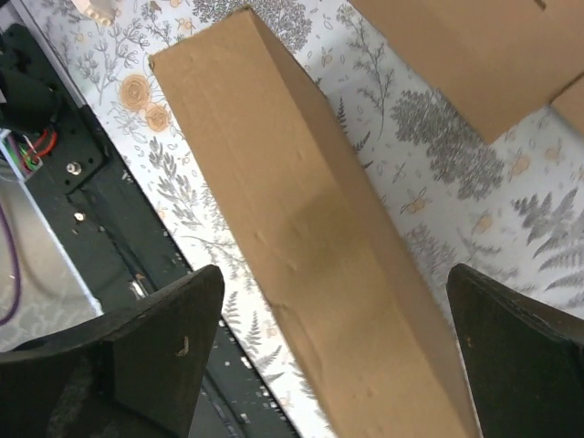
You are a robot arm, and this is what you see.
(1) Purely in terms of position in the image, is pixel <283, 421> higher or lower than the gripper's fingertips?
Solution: lower
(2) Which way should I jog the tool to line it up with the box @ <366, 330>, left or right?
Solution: right
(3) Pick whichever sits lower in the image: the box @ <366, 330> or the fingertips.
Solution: the box @ <366, 330>
